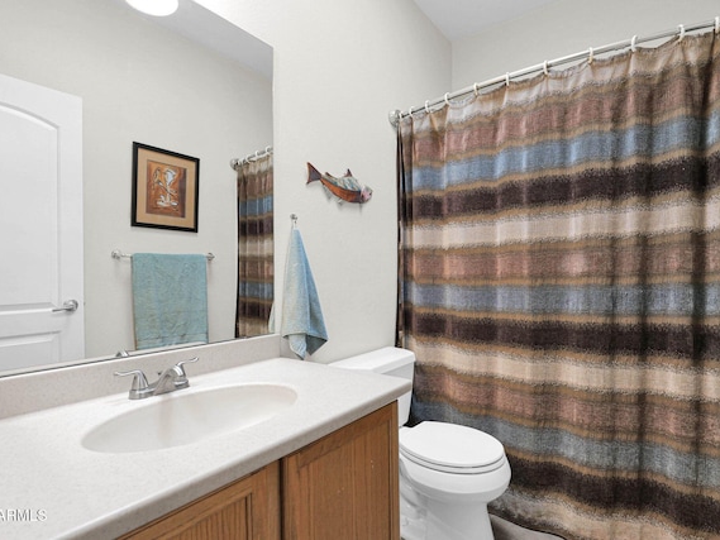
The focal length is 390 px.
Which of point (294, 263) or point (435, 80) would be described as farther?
point (435, 80)

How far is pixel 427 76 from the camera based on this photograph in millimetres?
2271

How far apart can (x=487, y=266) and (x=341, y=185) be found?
765 millimetres

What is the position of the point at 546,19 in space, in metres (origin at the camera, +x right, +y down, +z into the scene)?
(1.05, -1.41, 2.17)

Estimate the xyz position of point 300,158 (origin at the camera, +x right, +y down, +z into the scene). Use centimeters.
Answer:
(-23, -44, 151)

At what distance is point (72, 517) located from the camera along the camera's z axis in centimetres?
49

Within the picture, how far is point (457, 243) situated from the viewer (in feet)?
6.10

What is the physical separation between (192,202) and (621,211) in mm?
1544

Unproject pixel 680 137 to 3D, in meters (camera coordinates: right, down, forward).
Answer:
(1.12, -0.47, 1.35)

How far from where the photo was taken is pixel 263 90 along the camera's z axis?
1373 mm

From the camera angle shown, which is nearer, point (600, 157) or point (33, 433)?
point (33, 433)

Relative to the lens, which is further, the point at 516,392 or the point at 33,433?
the point at 516,392

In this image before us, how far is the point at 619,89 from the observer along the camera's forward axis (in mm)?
1476

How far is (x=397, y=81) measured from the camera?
2.04 metres

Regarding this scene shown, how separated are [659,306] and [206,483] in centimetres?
156

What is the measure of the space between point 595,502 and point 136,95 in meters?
2.14

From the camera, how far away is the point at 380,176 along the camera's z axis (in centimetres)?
196

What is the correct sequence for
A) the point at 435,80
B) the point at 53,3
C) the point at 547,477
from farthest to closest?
the point at 435,80
the point at 547,477
the point at 53,3

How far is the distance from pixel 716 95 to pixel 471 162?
862 mm

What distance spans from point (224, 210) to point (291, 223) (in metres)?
0.28

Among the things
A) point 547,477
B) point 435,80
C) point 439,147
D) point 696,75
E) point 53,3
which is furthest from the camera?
point 435,80

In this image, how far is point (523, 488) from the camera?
5.58 ft

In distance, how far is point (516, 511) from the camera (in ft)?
5.58
